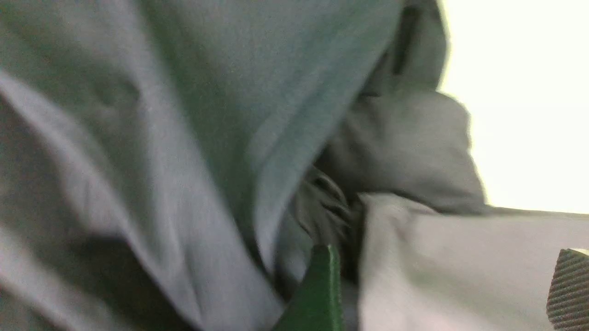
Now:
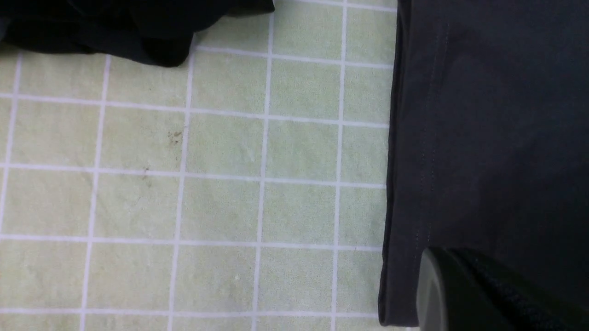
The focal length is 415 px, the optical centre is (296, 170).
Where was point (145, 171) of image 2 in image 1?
out of view
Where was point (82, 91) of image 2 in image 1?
out of view
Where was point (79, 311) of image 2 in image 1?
out of view
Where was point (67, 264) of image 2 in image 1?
out of view
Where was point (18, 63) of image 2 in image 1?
out of view
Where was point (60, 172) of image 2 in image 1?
out of view
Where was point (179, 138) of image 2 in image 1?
out of view
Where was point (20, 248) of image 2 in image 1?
out of view
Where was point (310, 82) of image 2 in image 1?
out of view
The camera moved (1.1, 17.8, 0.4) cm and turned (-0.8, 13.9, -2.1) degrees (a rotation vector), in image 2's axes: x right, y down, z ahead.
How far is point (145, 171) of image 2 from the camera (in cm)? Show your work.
In image 1: out of view, so can't triangulate
Depth by eye ≈ 24.5 cm
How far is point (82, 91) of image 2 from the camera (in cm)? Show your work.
In image 1: out of view, so can't triangulate
Depth by eye ≈ 24.4 cm
